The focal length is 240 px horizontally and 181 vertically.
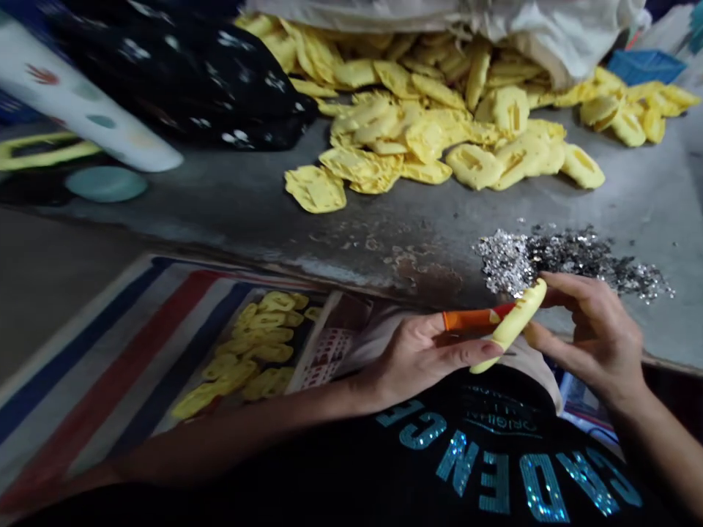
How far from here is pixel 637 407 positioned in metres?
0.112

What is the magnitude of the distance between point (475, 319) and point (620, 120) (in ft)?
2.096

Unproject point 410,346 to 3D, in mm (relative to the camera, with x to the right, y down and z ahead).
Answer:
(44, 88, 188)

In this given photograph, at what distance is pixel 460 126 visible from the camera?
1.316 feet

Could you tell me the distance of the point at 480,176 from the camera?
32.9 centimetres

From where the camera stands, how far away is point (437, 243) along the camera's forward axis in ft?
1.052

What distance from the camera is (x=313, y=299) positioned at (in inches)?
41.66

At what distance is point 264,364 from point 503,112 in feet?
3.932

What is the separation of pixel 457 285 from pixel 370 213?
0.627 ft

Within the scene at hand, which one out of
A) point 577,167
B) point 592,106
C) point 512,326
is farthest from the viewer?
point 592,106

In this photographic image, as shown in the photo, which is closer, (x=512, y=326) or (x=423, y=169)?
(x=512, y=326)

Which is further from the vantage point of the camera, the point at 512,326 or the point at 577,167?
the point at 577,167

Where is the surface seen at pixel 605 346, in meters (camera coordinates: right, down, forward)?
(0.172, 0.082, 0.115)

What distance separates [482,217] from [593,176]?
9.40 inches

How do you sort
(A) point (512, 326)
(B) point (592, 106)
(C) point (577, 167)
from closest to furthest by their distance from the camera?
(A) point (512, 326), (C) point (577, 167), (B) point (592, 106)

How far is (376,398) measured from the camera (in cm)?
19.0

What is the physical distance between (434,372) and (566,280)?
0.139 meters

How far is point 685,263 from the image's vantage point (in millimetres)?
196

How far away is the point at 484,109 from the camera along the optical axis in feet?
1.333

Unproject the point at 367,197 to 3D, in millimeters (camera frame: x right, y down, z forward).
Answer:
(25, -134, 387)

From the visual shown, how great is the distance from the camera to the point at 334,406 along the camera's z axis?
0.674ft

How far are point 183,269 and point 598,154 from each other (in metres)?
1.126
